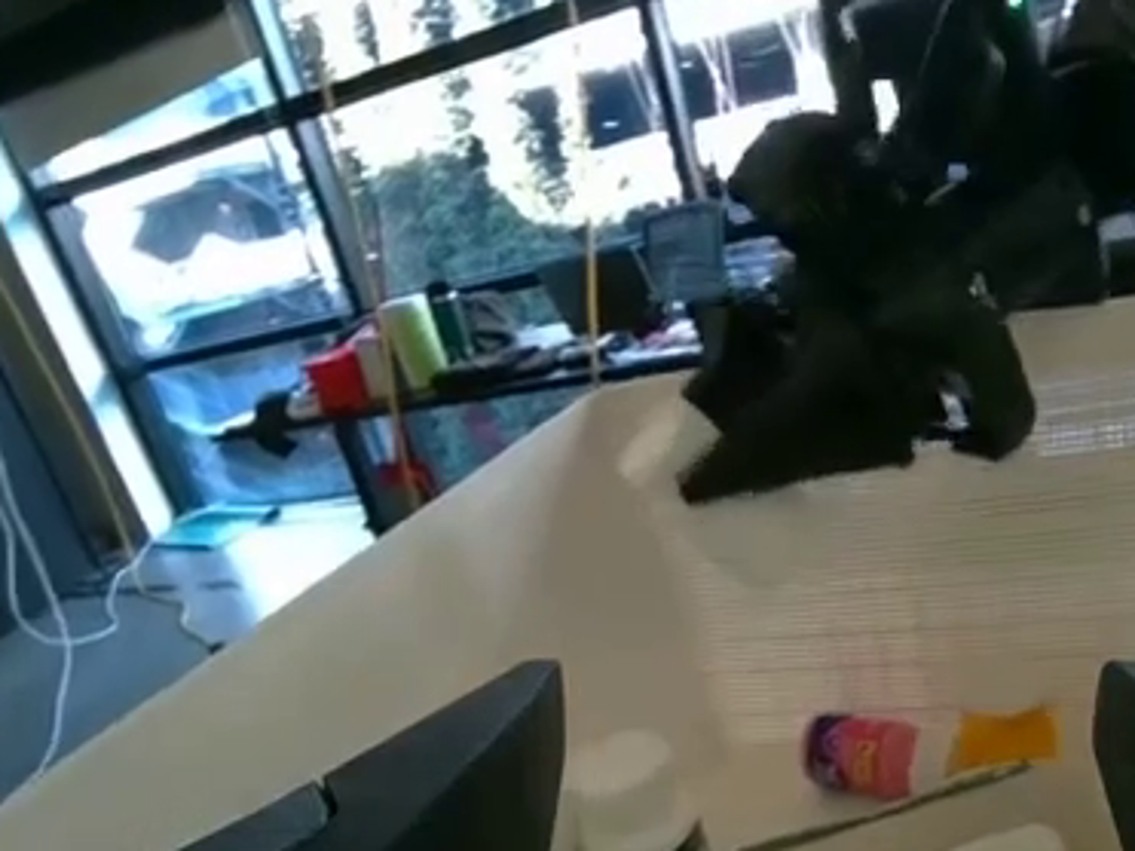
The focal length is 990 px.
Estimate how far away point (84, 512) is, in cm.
403.4
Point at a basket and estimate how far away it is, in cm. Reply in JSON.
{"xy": [925, 592], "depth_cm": 48.3}
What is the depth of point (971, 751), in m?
0.447
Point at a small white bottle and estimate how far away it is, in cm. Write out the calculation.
Location: (637, 821)
Edges: (587, 849), (697, 812)
Apparent span = sqrt((697 - 587)^2 + (849 - 812)^2) = 116 px
Physical span ≈ 4.2 cm
Depth = focal length * physical span / apparent span = 990 * 4.2 / 116 = 35.8 cm
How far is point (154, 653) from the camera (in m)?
3.311
